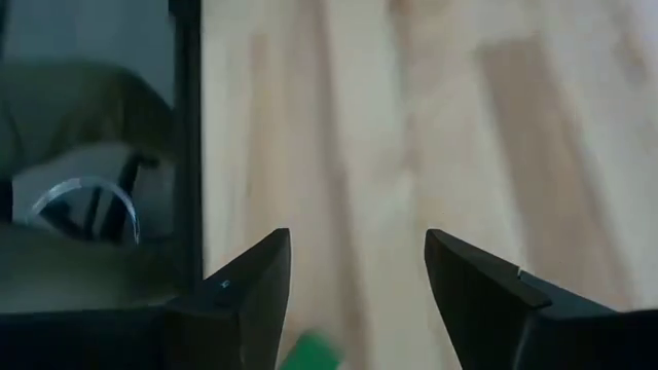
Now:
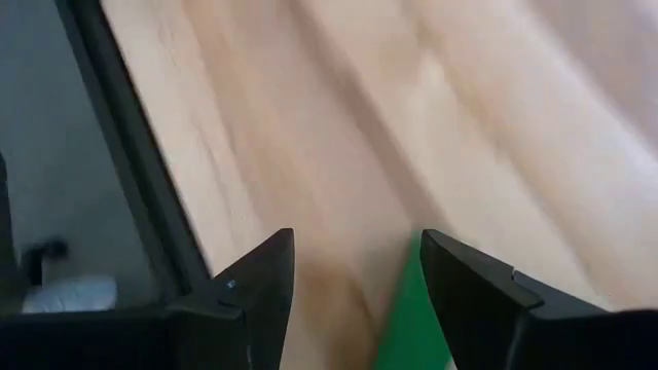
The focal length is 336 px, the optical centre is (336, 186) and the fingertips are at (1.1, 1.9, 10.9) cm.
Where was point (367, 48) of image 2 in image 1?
[365, 154]
